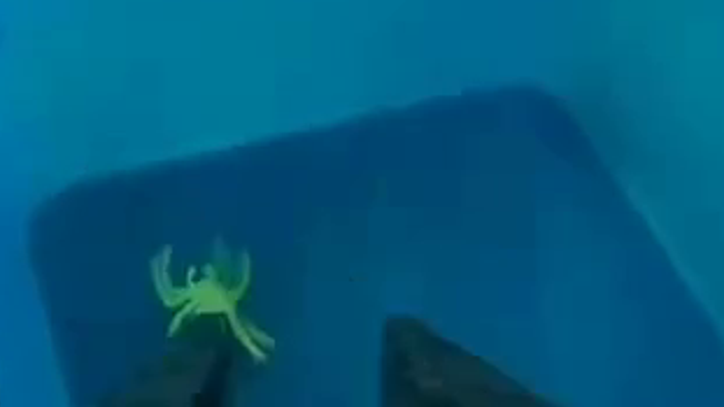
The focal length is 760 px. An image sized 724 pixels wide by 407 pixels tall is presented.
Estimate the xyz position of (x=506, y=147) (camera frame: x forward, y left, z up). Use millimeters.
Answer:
(229, -41, 16)

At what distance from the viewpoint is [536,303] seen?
0.205 m

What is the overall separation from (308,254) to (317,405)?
0.130 feet

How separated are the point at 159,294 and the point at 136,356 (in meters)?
0.017

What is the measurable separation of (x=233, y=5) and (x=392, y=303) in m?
0.083

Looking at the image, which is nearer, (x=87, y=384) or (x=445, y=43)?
(x=87, y=384)

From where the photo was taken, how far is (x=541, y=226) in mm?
218

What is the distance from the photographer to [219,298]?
180 millimetres

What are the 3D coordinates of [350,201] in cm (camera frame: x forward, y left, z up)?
(20.6, 0.4, 0.1)

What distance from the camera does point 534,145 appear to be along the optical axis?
0.232m

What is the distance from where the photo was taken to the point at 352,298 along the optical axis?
7.52 inches

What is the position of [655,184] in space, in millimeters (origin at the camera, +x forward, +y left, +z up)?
(225, -80, 5)

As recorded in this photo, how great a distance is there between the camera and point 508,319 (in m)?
0.200

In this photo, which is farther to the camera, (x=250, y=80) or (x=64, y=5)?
(x=250, y=80)

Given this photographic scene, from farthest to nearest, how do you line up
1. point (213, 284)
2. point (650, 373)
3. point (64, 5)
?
point (650, 373)
point (213, 284)
point (64, 5)

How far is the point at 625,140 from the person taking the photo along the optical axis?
0.758 feet

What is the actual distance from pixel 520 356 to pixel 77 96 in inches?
4.96

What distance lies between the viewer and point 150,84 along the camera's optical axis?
0.180 m

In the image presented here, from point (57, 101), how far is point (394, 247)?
0.093 metres

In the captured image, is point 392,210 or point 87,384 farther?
point 392,210

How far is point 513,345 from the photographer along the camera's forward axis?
0.197m

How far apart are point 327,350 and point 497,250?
0.187 ft

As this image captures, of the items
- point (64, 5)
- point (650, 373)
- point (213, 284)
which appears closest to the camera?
point (64, 5)
